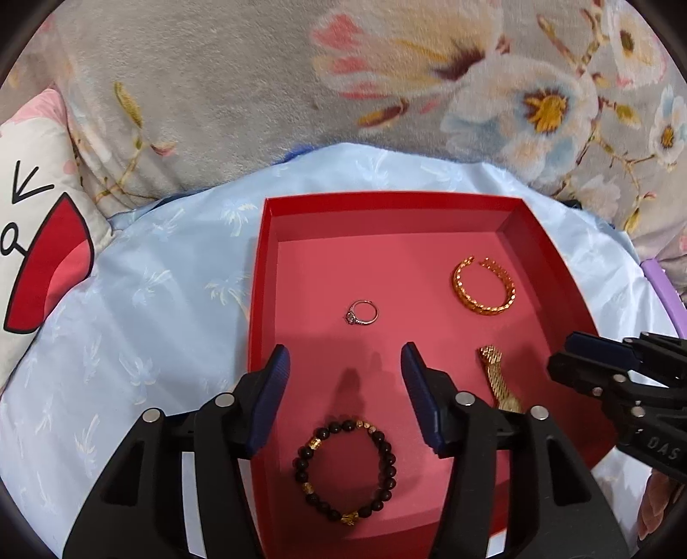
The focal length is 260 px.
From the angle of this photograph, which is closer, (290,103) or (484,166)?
(290,103)

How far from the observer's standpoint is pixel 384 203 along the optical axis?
208mm

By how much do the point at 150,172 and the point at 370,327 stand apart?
1.096 ft

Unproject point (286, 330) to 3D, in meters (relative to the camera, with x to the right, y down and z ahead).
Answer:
(-0.040, 0.036, 0.181)

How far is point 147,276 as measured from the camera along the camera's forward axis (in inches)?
8.12

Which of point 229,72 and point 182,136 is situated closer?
point 229,72

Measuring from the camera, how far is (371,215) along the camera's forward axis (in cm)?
21.7

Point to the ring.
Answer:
(362, 312)

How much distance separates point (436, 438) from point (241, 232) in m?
0.24

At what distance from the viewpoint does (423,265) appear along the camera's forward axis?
218 mm

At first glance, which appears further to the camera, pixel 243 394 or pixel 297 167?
pixel 297 167

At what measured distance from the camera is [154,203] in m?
0.28

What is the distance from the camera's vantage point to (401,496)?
0.383 feet

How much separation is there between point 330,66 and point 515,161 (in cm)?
24.6

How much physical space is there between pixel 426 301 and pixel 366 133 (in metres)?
0.19

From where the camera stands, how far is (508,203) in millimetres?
214

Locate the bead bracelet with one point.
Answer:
(344, 468)

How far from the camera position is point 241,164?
11.04 inches

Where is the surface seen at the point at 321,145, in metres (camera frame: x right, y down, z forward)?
(-0.025, -0.150, 0.271)

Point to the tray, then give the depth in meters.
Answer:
(386, 200), 0.206 meters
